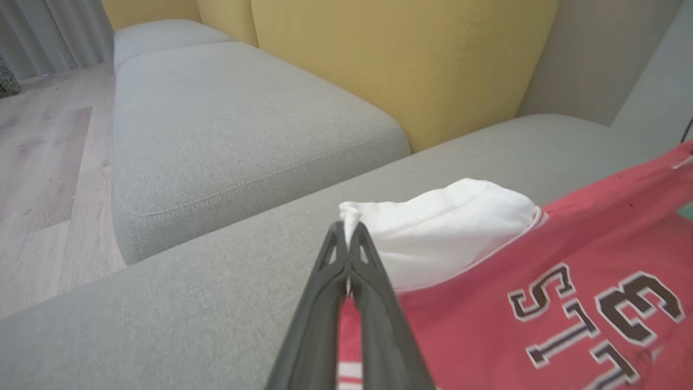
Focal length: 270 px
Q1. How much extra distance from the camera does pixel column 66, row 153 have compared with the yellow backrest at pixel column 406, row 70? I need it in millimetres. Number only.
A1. 578

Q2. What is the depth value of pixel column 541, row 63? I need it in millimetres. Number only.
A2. 609

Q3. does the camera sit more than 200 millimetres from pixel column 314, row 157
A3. yes

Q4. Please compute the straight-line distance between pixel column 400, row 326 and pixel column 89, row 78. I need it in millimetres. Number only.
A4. 3076

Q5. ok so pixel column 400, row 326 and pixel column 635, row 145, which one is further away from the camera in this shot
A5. pixel column 635, row 145

